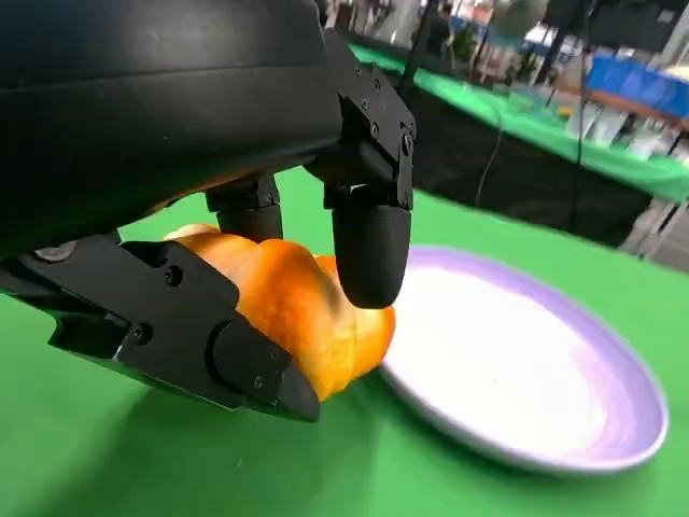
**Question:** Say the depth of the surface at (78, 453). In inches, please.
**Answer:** 6in from the camera.

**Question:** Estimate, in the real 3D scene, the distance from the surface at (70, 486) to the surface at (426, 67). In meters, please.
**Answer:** Roughly 1.18m.

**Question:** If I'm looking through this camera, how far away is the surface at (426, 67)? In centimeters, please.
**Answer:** Roughly 112cm from the viewpoint.

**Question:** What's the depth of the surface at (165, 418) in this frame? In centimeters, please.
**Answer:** The camera is 18cm from the surface at (165, 418).

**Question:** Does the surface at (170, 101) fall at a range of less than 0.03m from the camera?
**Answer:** No

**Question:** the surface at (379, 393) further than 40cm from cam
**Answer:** No

